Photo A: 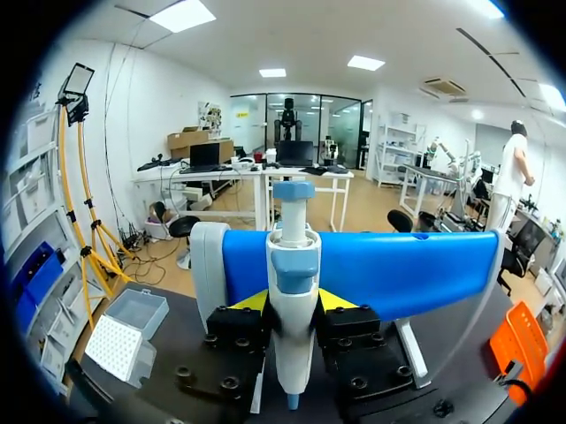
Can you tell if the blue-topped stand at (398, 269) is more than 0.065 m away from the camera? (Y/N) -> Y
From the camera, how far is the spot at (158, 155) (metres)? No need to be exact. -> 1.6
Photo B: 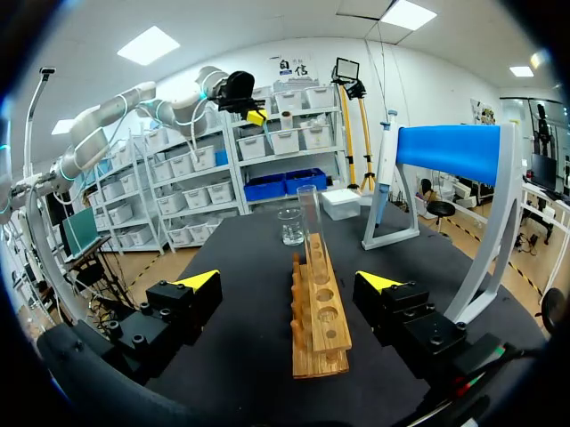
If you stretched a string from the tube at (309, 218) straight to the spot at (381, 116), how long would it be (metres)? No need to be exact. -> 2.7
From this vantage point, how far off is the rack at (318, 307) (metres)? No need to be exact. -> 0.2
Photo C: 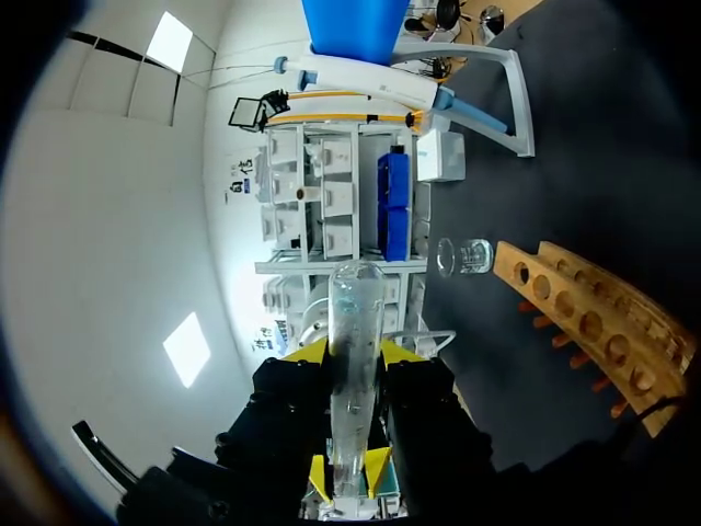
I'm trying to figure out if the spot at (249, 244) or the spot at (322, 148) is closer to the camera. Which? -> spot at (322, 148)
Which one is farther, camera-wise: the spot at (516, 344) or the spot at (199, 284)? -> spot at (199, 284)
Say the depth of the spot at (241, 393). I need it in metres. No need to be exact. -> 2.7
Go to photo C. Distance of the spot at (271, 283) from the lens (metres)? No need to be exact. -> 2.1
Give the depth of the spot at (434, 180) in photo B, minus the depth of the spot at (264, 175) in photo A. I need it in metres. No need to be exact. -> 0.7
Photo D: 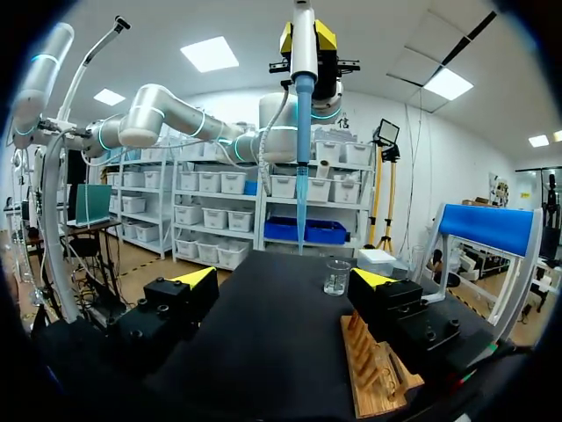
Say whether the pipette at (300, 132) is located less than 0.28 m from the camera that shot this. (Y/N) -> Y
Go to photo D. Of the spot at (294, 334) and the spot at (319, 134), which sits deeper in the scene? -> spot at (319, 134)
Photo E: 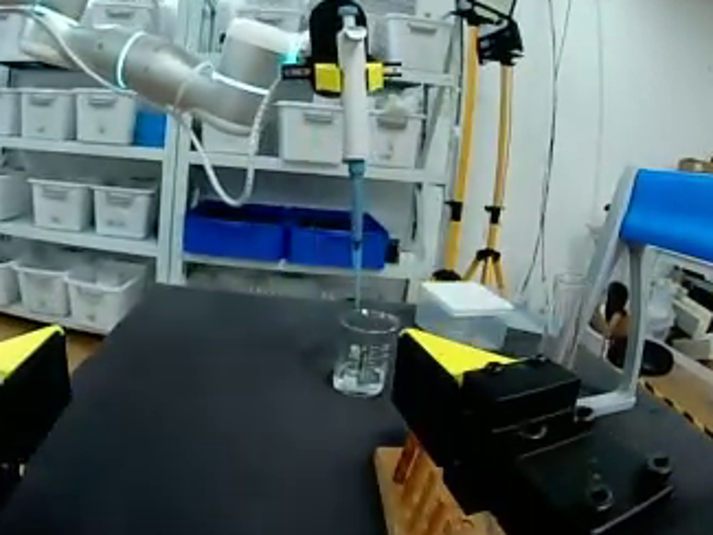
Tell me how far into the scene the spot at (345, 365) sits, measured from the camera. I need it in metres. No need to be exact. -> 0.5
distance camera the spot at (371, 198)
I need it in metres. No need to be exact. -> 2.5
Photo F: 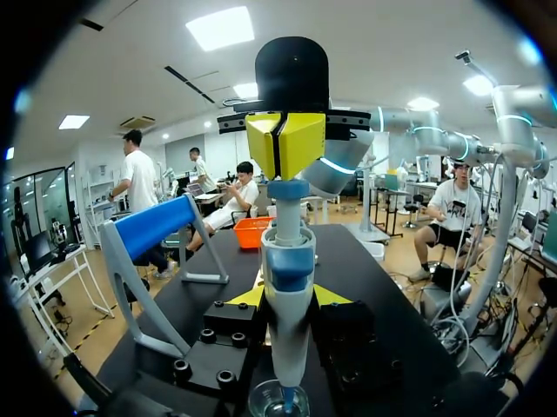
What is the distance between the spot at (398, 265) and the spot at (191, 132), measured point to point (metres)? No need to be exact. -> 5.9
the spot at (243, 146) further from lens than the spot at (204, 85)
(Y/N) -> Y
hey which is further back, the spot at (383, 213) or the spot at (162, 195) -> spot at (383, 213)
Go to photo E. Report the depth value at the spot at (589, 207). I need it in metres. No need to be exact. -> 2.7
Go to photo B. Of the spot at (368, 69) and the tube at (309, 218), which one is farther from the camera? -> spot at (368, 69)
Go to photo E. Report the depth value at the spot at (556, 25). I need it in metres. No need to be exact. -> 2.4
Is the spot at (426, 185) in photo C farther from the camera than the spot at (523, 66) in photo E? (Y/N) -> N
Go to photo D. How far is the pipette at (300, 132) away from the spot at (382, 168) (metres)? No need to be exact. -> 2.5
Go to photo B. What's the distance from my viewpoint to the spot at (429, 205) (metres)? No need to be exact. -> 1.4
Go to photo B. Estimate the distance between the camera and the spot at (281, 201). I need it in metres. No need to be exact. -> 2.3
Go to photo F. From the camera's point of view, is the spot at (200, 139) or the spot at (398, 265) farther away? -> spot at (200, 139)
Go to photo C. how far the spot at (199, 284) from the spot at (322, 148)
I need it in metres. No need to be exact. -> 1.9
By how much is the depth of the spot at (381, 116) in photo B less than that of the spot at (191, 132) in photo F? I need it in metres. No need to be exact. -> 2.4
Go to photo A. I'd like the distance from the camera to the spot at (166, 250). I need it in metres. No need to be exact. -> 1.7
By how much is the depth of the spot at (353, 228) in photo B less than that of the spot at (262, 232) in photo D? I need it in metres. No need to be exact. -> 1.4
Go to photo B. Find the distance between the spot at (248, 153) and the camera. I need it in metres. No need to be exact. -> 1.8
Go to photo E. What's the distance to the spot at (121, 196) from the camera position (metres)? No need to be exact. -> 1.8
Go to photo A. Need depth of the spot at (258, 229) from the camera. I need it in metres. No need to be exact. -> 1.8
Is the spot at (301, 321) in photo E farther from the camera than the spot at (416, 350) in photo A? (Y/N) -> Y
